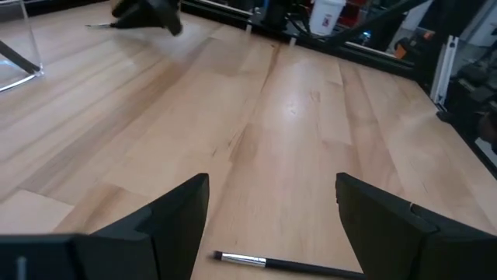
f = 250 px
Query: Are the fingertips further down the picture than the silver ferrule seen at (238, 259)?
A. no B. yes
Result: A. no
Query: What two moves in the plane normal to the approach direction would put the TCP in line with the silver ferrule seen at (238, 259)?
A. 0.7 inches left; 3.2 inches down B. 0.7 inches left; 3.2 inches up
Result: A. 0.7 inches left; 3.2 inches down
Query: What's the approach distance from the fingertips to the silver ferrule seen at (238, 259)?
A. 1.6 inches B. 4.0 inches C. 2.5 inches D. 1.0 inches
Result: A. 1.6 inches
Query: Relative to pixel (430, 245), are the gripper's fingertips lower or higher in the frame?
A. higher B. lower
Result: A. higher
